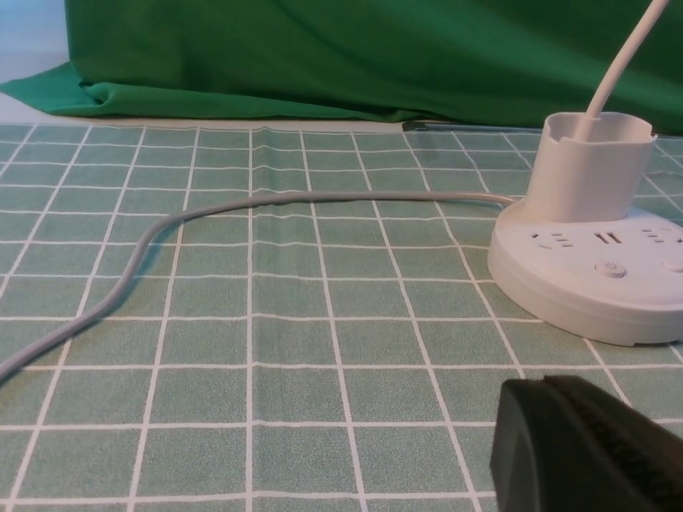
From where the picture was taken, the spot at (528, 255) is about 40 centimeters away.
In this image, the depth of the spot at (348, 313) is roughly 38 centimeters.
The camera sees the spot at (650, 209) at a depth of 53 centimeters.
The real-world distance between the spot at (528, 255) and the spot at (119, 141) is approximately 37 centimeters.
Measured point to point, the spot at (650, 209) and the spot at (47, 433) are 46 centimeters apart.
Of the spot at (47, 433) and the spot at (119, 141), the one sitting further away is the spot at (119, 141).
